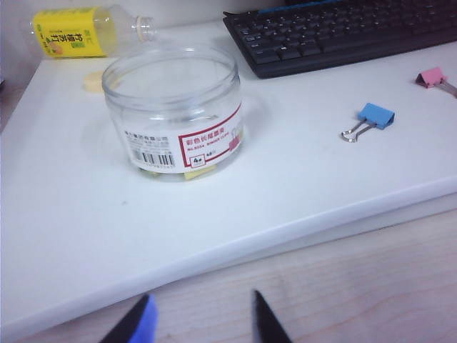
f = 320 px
Input: How far is it, along the gripper's heading, from the fingertips to the pink clip at (431,76)? Reply in plain English.
Output: 25 cm along the approach axis.
Input: What's the straight-line gap from fingertip to the yellow bottle at (71,41)? Reply in plain English.
Output: 44 cm from the fingertips.
Input: Sideways adjustment for the blue clip at (376,116)? Reply in plain English.
Output: It comes to 13 cm to the right.
Input: Along the tool's pointing axis, how far past the tip is the blue clip at (376,116)? Reply in plain English.
Output: It's 20 cm.
Input: In which direction and by how much should the end effector translate sideways to align with the pink clip at (431,76)? Reply in plain English.
Output: 20 cm to the right, more or less.
